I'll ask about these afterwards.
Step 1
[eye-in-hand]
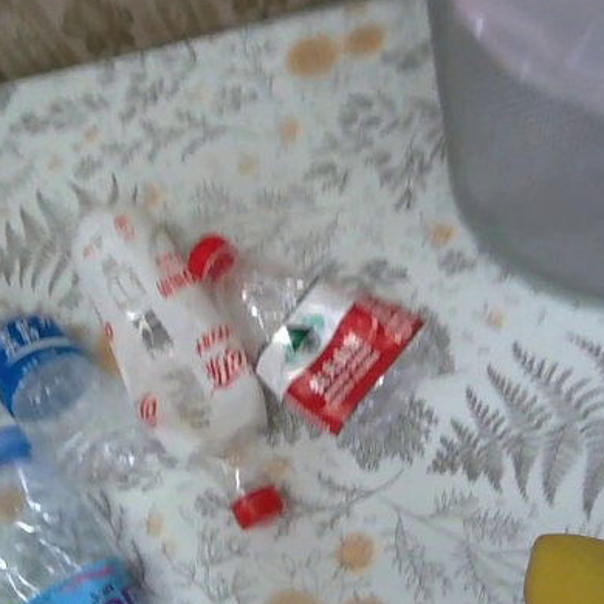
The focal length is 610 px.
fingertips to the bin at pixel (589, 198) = 247 mm
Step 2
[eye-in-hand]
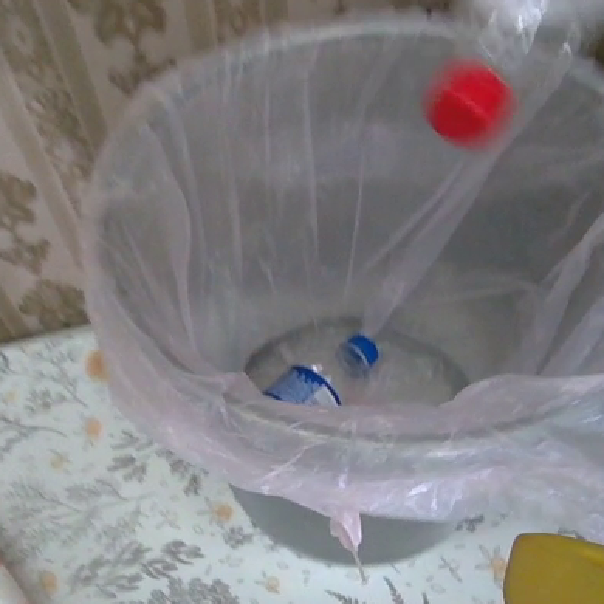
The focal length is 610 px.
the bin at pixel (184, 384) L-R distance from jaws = 13 mm to the left
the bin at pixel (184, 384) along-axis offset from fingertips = 124 mm
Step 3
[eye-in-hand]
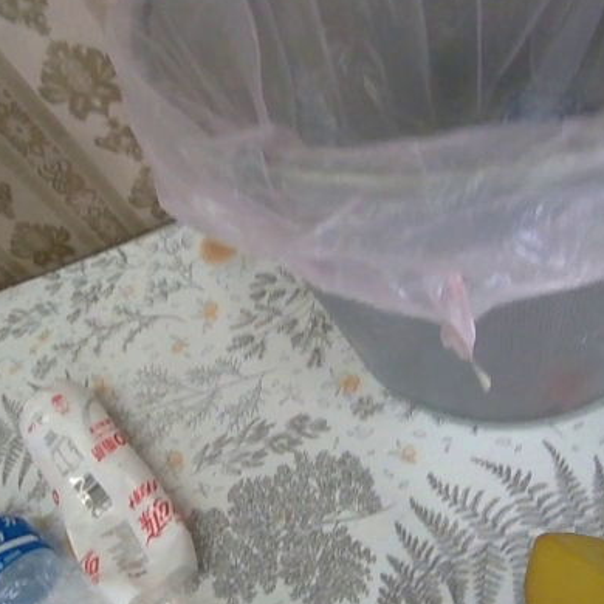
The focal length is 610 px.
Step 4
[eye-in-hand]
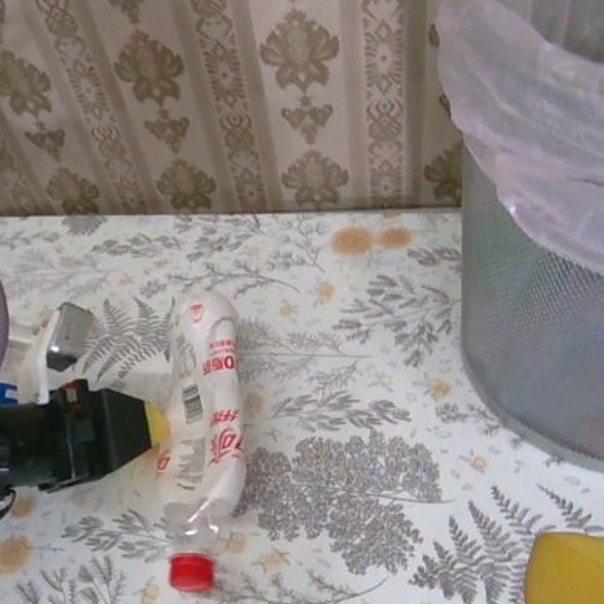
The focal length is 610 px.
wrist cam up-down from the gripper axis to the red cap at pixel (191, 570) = 228 mm down
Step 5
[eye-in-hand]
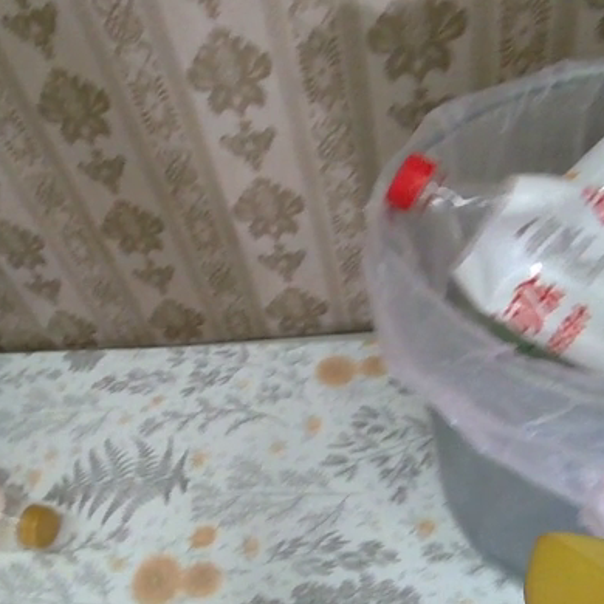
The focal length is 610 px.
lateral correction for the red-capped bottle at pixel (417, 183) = Right
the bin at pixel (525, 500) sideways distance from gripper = 176 mm to the right
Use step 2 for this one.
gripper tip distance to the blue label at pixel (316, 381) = 421 mm
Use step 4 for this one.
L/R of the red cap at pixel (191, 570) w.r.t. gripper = Left
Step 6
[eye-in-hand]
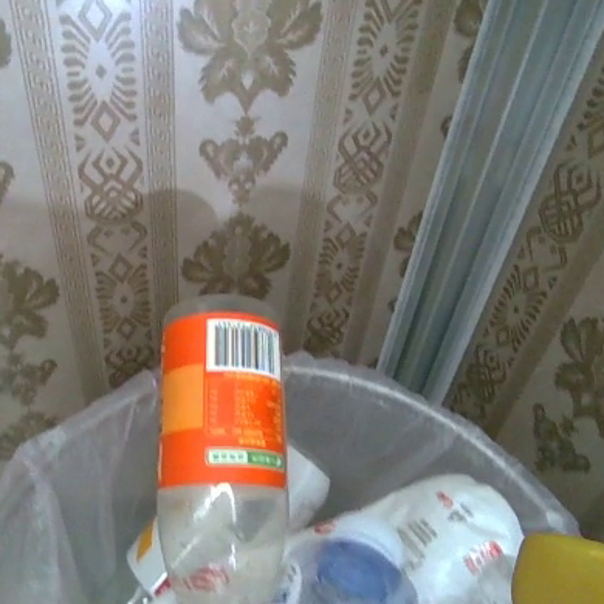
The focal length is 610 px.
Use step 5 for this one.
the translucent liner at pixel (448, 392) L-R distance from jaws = 103 mm to the right
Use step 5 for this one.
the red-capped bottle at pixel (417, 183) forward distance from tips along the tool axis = 246 mm
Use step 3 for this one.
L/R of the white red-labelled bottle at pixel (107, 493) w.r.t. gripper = Left
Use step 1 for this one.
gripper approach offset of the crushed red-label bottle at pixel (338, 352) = 242 mm
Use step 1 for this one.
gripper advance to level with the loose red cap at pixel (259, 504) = 208 mm
